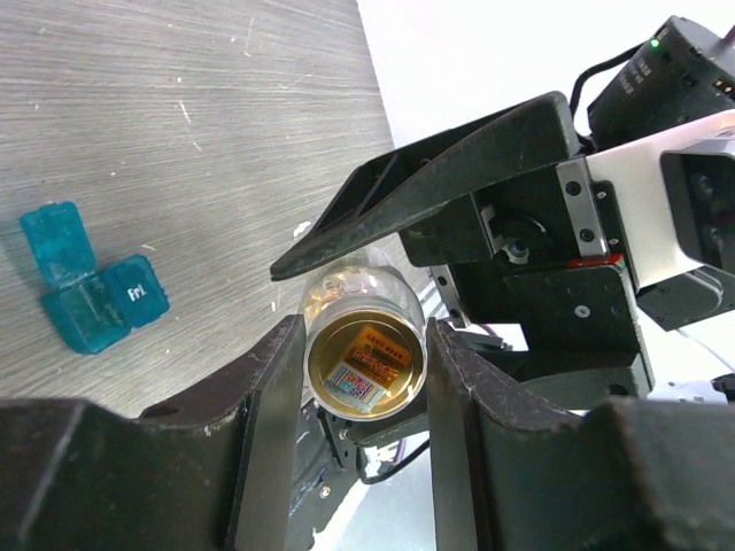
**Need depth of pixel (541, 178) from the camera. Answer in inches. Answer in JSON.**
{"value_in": 7.0}

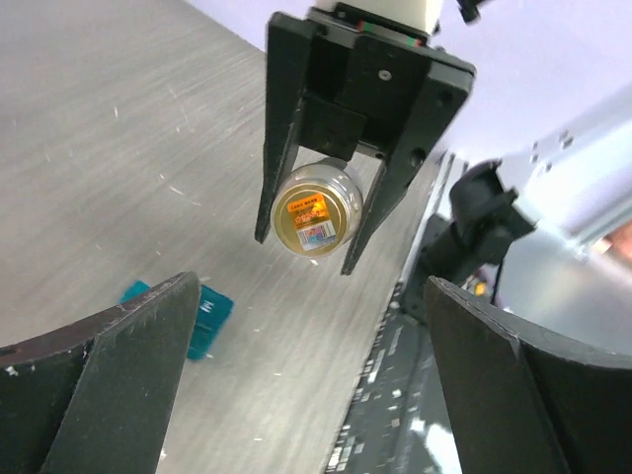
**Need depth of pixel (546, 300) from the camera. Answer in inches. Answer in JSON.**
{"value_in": 22.2}

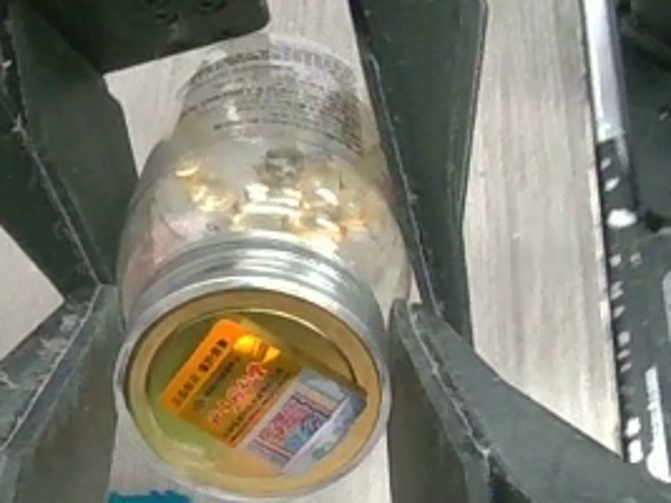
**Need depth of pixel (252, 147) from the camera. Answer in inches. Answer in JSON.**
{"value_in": 6.3}

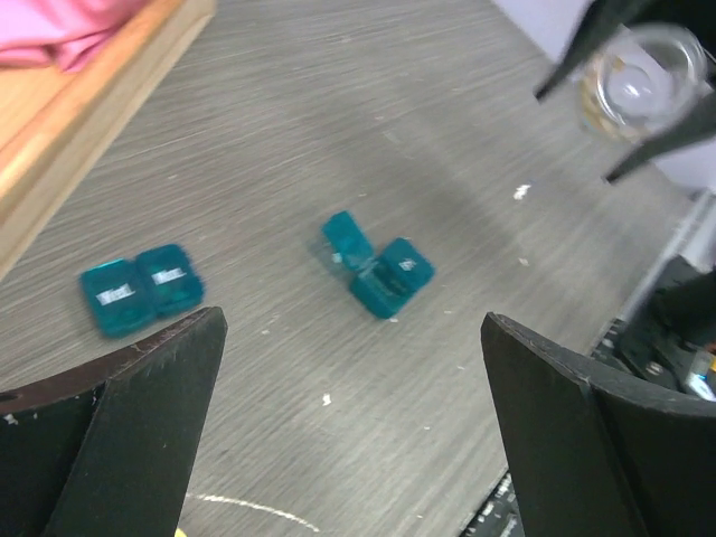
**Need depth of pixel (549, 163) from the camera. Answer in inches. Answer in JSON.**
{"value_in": 19.8}

